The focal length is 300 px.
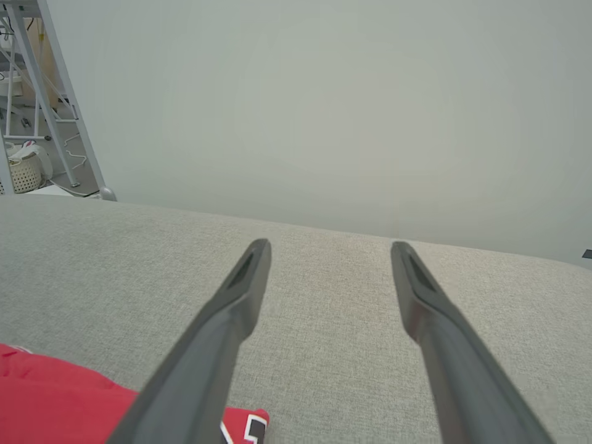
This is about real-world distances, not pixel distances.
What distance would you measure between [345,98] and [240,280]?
47.8 centimetres

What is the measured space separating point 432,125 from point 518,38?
0.157m

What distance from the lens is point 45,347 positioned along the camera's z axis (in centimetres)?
25.4

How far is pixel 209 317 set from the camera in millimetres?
76

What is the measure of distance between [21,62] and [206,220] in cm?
228.7

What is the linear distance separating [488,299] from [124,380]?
0.345 m

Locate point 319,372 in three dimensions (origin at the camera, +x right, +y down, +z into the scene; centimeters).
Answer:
(1.8, 12.0, 24.0)

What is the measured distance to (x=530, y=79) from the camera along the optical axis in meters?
0.404

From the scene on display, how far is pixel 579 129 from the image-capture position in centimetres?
41.6

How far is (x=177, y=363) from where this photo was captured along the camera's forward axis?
0.065 meters

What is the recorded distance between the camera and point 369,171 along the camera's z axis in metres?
0.551

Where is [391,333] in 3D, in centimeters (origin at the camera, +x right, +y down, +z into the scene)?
(8.7, 10.3, 27.3)

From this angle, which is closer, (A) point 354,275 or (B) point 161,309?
(B) point 161,309

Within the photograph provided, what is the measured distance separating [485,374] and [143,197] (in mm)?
820

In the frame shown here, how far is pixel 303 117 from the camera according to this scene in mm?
539

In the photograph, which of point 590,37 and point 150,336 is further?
point 590,37

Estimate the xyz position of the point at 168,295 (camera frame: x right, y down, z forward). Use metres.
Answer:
(-0.122, 0.070, 0.302)

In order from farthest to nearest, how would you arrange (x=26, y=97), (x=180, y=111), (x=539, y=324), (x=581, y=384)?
(x=26, y=97) → (x=180, y=111) → (x=539, y=324) → (x=581, y=384)

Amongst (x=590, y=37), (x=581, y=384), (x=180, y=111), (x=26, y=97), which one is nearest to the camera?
(x=581, y=384)

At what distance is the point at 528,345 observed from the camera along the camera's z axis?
26.4cm

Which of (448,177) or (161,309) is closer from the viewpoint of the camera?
(161,309)

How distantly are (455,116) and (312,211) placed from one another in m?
0.312

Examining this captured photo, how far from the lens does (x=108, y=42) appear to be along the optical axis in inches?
22.98
